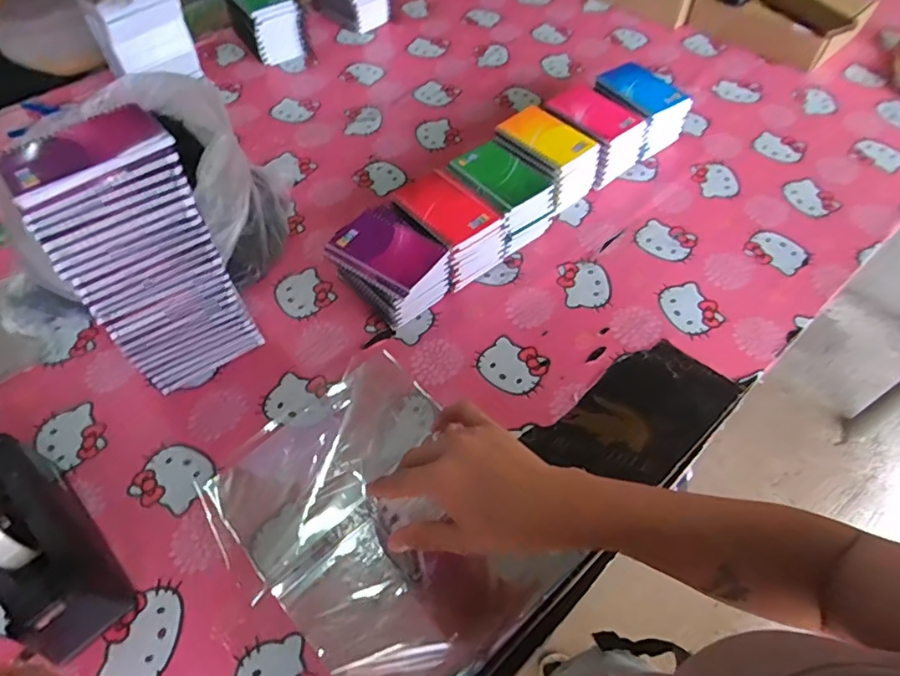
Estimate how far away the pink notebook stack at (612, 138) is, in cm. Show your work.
Opposite edges: (574, 85), (625, 172)
Real span ≈ 15.8 cm
Span in the image = sqrt((625 - 574)^2 + (172 - 85)^2) = 101 px
Focal length ≈ 550 px
Depth = focal length * real span / span in the image = 550 * 15.8 / 101 = 86.0 cm
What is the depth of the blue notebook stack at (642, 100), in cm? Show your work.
Opposite edges: (623, 64), (672, 143)
Real span ≈ 15.5 cm
Span in the image = sqrt((672 - 623)^2 + (143 - 64)^2) = 93 px
Depth = focal length * real span / span in the image = 550 * 15.5 / 93 = 91.7 cm
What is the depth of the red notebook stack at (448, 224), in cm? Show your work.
Opposite edges: (425, 174), (488, 271)
Real span ≈ 15.8 cm
Span in the image = sqrt((488 - 425)^2 + (271 - 174)^2) = 116 px
Depth = focal length * real span / span in the image = 550 * 15.8 / 116 = 74.9 cm
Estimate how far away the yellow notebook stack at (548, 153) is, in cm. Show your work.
Opposite edges: (524, 108), (588, 194)
Real span ≈ 16.2 cm
Span in the image = sqrt((588 - 524)^2 + (194 - 108)^2) = 107 px
Depth = focal length * real span / span in the image = 550 * 16.2 / 107 = 83.3 cm
